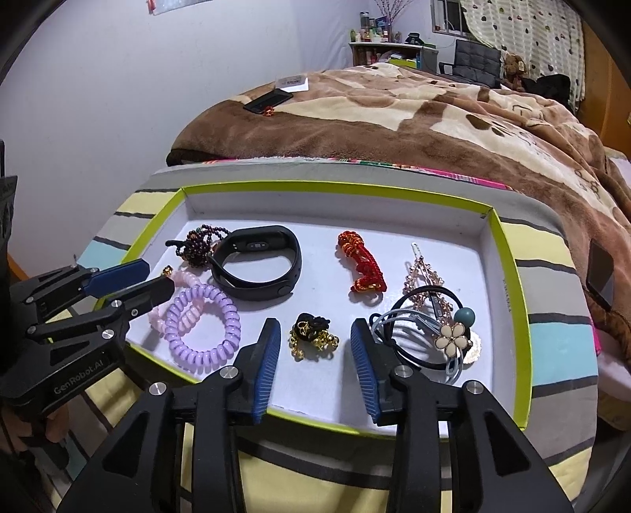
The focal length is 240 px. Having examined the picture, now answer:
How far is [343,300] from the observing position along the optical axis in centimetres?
14.6

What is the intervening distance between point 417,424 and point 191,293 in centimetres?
14.6

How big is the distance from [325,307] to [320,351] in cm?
2.8

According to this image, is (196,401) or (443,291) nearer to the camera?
(196,401)

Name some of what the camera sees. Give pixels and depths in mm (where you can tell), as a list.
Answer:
- crystal hair clip (424,272): 140 mm
- red knot cord (361,264)

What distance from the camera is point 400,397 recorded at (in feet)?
0.22

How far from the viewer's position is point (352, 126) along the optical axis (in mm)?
460

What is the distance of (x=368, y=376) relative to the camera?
0.272 feet

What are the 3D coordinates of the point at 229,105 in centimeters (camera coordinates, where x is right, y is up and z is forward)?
(-26.4, 50.1, 61.0)

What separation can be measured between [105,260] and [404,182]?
34.4 cm

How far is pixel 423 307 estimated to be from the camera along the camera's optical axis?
133 mm

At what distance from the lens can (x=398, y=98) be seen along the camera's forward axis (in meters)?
0.58

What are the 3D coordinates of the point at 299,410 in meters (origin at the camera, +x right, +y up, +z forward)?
(-0.007, -0.075, 0.109)

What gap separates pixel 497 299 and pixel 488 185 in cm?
15.3

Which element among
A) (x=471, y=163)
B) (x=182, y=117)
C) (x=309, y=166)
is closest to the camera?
(x=309, y=166)

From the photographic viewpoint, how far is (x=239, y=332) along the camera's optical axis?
13.6 centimetres

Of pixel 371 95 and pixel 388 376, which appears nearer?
pixel 388 376

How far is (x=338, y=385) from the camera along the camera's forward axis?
11.5cm
